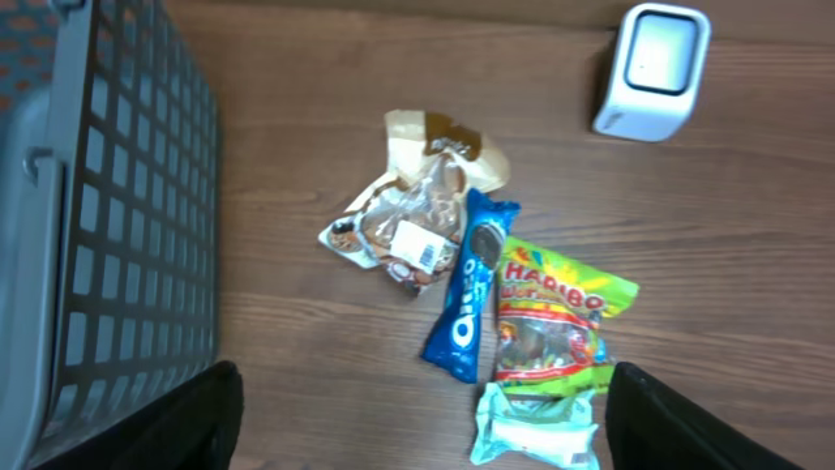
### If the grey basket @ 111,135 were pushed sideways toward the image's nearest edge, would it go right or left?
left

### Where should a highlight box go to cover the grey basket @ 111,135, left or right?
left

